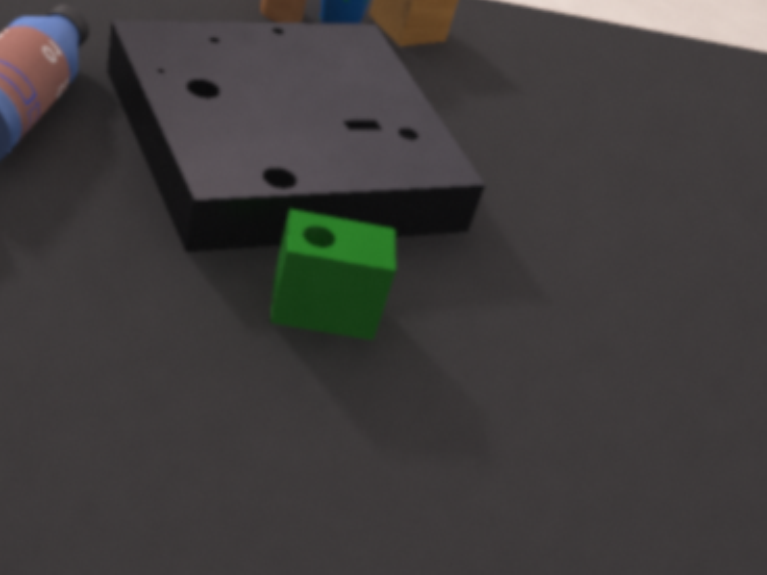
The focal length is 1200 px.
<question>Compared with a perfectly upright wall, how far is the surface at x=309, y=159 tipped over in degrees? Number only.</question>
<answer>90</answer>
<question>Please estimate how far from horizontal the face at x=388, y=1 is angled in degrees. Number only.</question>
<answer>90</answer>
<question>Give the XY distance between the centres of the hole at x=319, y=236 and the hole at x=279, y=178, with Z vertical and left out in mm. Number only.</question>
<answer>76</answer>
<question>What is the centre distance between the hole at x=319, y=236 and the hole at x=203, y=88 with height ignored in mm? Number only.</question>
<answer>175</answer>
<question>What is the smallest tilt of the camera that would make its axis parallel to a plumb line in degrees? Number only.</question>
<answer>51</answer>
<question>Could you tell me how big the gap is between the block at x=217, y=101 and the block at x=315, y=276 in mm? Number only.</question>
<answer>32</answer>
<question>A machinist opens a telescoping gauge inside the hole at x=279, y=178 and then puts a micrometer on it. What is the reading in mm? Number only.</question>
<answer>23</answer>
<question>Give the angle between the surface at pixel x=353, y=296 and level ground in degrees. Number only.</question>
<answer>90</answer>
